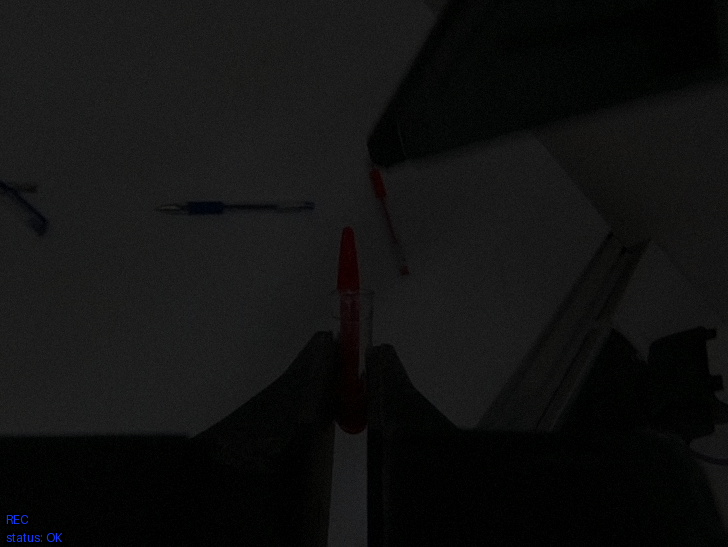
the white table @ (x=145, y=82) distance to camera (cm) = 47
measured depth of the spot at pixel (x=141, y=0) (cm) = 50
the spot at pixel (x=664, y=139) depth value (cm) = 66
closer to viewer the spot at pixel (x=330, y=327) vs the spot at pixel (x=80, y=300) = spot at pixel (x=80, y=300)
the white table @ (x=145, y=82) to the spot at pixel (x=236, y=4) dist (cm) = 15
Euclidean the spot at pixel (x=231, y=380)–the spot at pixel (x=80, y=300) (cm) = 12
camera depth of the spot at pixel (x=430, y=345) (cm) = 50
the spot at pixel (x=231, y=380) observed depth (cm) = 40
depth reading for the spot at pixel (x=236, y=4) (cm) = 55
